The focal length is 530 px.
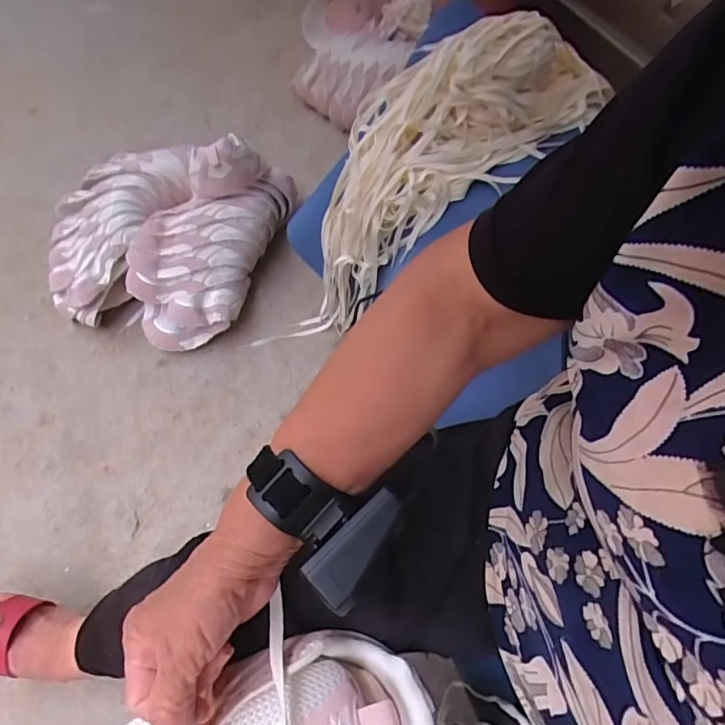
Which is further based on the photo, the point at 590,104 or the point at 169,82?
the point at 169,82

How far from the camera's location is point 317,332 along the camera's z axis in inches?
36.87

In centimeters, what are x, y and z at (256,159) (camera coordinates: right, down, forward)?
(-18.6, -35.7, 92.7)

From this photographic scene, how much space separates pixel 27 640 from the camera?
60.1 centimetres

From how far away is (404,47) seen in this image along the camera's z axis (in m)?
1.182

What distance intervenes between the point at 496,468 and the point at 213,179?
0.725 m

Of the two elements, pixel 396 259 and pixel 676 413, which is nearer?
pixel 676 413

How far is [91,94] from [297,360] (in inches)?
33.20

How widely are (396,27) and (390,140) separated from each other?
956mm

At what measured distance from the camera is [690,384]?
0.694 ft

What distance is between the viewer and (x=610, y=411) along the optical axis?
0.237 metres

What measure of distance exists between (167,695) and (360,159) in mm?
615

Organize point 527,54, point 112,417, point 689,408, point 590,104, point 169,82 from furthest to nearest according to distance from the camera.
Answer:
point 169,82, point 112,417, point 590,104, point 527,54, point 689,408

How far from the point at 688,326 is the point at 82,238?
3.098 feet

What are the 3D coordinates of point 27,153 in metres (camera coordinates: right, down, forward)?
(-0.782, -0.489, 1.231)

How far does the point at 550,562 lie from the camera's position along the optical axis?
0.966 ft

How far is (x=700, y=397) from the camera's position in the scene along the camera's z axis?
8.23 inches

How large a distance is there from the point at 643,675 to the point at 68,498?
31.52 inches

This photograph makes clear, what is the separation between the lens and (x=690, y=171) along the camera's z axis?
180 mm

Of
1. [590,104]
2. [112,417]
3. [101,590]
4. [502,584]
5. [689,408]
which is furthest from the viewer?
[112,417]

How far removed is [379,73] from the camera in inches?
45.54

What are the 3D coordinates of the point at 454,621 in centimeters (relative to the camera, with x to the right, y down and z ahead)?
(6.5, 18.2, 37.0)
